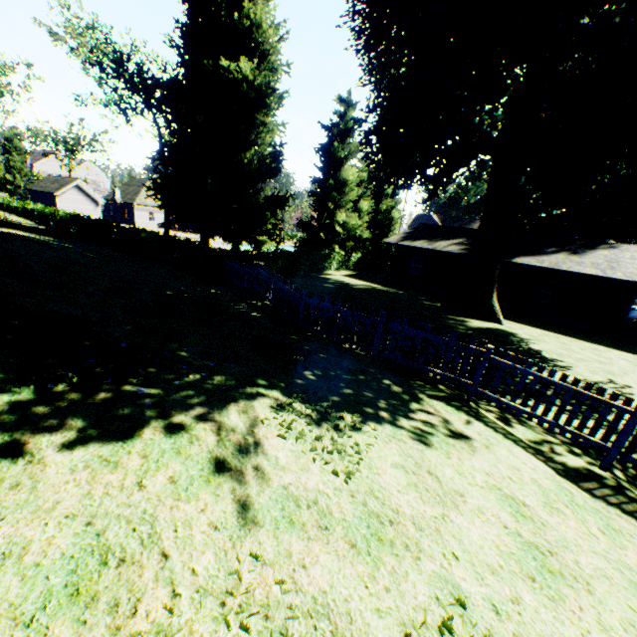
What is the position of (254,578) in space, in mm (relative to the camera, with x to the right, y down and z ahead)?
(-500, 2029, 2482)

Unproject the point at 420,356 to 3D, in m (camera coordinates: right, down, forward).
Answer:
(2.47, 0.93, 7.70)

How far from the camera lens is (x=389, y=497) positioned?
3.69 metres

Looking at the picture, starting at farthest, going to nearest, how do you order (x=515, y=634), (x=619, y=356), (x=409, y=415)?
(x=619, y=356)
(x=409, y=415)
(x=515, y=634)

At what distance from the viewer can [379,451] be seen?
4445mm

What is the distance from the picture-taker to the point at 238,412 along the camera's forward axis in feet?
14.3

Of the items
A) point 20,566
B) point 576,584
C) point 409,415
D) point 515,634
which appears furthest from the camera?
point 409,415

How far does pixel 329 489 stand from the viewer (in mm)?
3559

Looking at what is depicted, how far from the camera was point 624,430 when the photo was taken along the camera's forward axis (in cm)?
569

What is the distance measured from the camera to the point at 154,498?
110 inches

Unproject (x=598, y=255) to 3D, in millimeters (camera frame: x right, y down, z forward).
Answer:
(19339, -4363, 21984)

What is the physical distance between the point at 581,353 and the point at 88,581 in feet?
63.8

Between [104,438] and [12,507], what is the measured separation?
2.97 feet

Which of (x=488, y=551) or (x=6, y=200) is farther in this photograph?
(x=6, y=200)

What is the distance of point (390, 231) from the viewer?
136 feet

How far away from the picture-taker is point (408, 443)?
4836mm

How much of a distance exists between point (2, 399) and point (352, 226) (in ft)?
101

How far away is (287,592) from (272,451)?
5.03ft

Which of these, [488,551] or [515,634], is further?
[488,551]

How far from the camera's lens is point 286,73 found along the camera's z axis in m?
27.6

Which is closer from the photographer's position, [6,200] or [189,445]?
[189,445]

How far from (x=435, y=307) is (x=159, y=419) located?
2028 centimetres

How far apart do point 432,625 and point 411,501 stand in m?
1.25
